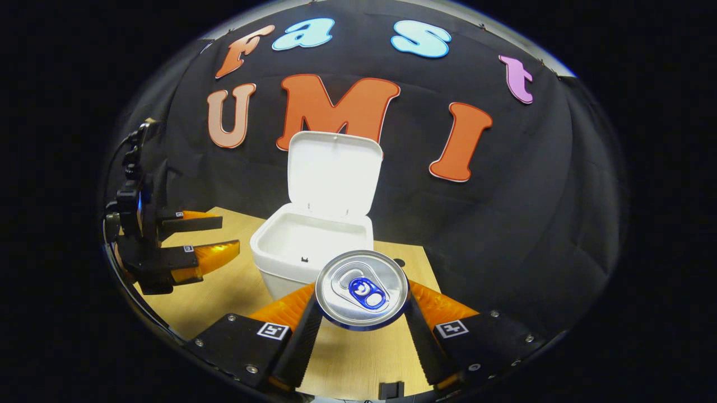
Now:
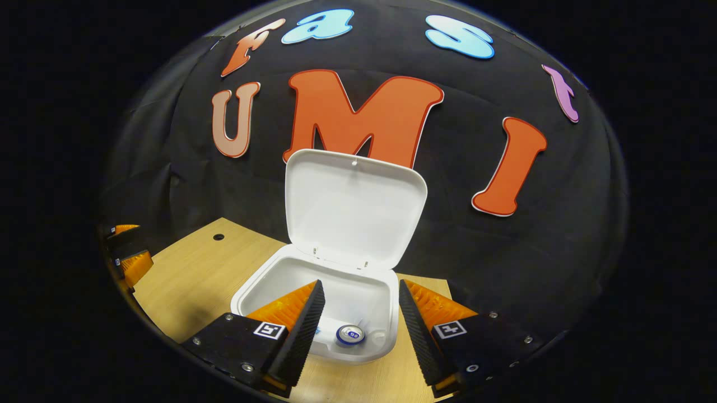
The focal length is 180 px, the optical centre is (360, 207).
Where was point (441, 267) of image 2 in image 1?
[413, 231]
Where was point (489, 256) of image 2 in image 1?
[455, 218]
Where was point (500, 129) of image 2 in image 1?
[447, 112]
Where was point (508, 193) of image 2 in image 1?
[461, 162]
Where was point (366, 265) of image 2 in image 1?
[347, 213]
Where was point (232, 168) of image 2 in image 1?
[228, 157]
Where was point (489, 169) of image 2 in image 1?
[441, 144]
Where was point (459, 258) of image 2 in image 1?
[428, 222]
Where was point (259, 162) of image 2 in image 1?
[254, 150]
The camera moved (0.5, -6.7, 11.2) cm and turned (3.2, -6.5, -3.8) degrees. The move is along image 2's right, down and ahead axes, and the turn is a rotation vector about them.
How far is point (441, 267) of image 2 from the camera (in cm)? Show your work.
In image 1: (413, 231)
Lens distortion: too large to triangulate
Depth by eye ~ 50.8 cm
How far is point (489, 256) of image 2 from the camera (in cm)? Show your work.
In image 1: (455, 218)
Lens distortion: too large to triangulate
Depth by eye ~ 43.2 cm
